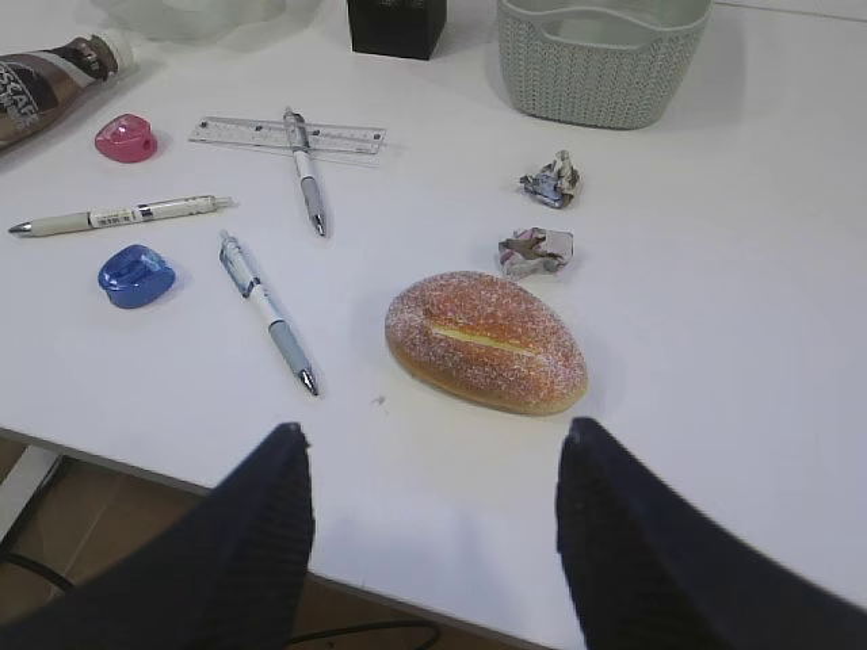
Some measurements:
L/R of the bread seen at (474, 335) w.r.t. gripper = right
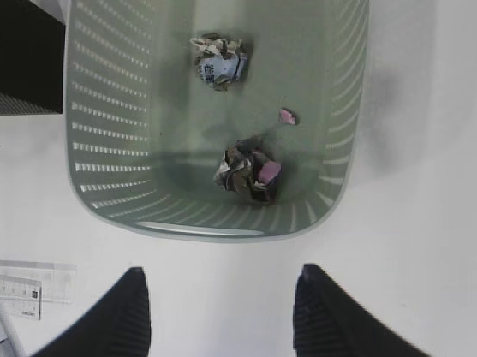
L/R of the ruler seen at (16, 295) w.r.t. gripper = left
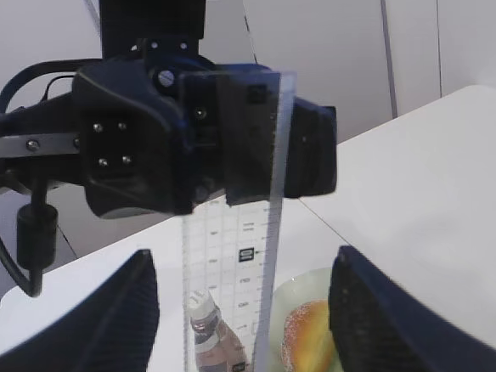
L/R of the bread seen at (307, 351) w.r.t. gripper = right
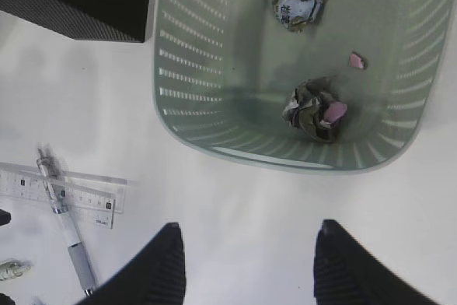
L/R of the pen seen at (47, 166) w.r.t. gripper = left
